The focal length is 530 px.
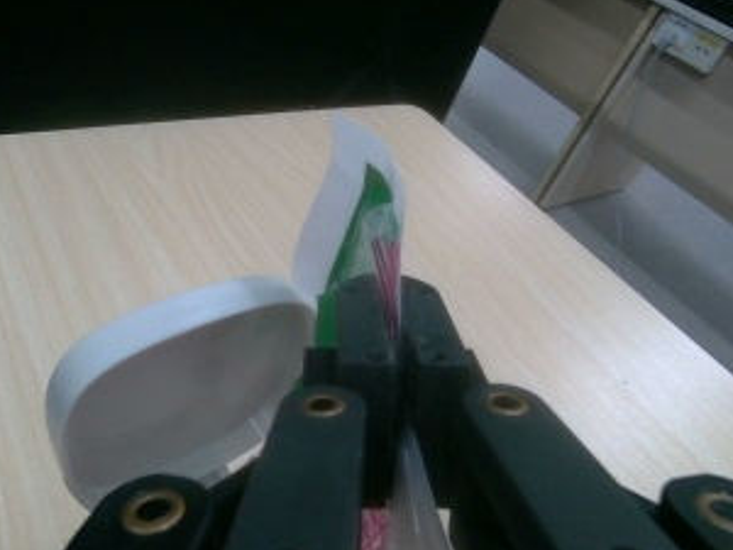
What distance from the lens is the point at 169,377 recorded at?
5.19 inches

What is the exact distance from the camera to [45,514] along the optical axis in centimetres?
23.7

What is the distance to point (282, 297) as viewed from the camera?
13.6 centimetres

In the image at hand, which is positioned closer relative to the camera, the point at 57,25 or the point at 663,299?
the point at 57,25

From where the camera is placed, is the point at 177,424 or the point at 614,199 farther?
the point at 614,199

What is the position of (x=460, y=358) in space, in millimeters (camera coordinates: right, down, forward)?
(14, 12, 81)

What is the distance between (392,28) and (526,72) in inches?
32.42

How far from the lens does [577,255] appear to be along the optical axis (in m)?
0.534

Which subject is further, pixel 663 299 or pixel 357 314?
pixel 663 299

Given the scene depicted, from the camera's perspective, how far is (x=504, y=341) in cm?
41.6

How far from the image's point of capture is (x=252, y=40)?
0.877 m

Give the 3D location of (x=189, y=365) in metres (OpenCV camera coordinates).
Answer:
(-0.046, 0.023, 0.133)

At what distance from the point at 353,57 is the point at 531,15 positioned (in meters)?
0.897

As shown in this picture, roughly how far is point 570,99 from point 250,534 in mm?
1837

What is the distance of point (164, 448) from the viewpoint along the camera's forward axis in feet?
0.512

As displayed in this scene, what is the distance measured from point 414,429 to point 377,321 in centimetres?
2.0

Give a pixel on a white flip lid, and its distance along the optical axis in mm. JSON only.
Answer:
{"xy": [184, 382], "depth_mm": 138}

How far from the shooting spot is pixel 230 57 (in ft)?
2.842
